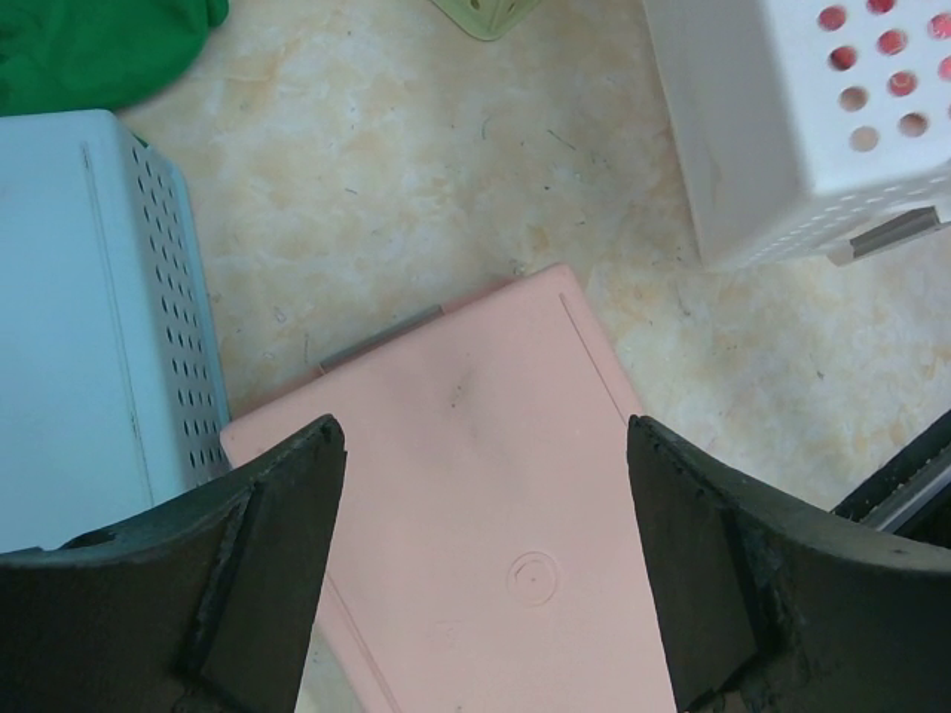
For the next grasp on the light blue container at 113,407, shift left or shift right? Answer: left
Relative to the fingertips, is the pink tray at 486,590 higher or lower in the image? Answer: lower
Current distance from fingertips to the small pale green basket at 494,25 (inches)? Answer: 14.1 inches
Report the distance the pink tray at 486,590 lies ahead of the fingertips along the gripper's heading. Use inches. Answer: 0.4 inches
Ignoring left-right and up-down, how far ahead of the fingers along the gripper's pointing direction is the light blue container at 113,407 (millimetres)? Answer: 57 millimetres
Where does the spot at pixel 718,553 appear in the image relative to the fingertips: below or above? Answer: below
